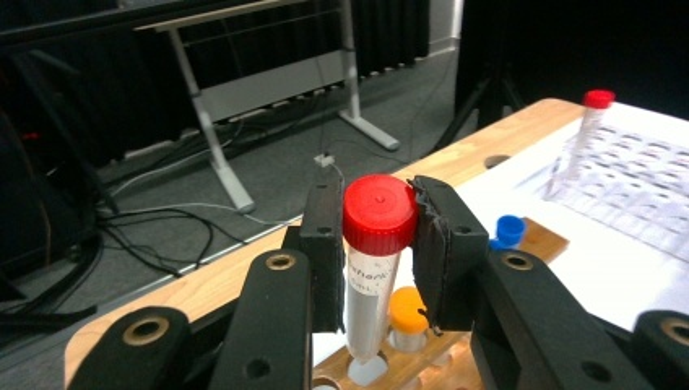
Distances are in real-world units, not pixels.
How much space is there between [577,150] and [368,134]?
4.774ft

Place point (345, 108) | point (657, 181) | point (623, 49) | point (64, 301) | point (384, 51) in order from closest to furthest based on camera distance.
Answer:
point (657, 181) → point (623, 49) → point (64, 301) → point (345, 108) → point (384, 51)

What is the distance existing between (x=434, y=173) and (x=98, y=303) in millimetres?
1181

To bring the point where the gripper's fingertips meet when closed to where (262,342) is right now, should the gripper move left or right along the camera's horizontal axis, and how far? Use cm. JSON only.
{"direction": "left", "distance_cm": 2.2}

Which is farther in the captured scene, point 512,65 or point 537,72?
point 512,65

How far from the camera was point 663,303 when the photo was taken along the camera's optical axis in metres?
0.292

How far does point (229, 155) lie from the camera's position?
1801 millimetres

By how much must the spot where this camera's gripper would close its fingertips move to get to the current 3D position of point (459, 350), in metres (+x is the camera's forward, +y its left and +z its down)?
(0.148, -0.075, 0.108)

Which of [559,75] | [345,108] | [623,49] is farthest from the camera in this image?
[345,108]

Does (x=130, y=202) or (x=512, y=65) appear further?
(x=130, y=202)

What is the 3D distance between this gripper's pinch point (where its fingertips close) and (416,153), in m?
1.577

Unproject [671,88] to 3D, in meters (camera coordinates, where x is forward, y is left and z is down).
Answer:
(0.929, -0.867, -0.284)

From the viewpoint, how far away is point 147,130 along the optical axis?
1866mm

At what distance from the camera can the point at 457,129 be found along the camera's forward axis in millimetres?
1556

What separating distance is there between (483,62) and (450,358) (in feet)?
4.809

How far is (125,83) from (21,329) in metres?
1.173

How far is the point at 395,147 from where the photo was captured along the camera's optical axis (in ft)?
5.471

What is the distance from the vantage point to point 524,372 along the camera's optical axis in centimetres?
5.3

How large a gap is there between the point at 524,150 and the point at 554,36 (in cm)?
100.3

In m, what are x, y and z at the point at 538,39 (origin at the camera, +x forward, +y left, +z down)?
(1.286, -0.712, -0.573)

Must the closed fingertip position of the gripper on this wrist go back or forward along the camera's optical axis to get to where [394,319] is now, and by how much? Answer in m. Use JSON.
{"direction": "forward", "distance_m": 0.056}

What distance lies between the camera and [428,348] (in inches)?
7.64

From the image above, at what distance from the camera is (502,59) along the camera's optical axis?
4.692ft

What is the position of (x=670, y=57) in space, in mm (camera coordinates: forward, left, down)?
(913, -846, -359)

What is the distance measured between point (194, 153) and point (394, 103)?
115.4 centimetres

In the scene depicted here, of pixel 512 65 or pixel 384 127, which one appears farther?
pixel 384 127

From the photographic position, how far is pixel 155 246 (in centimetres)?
132.0
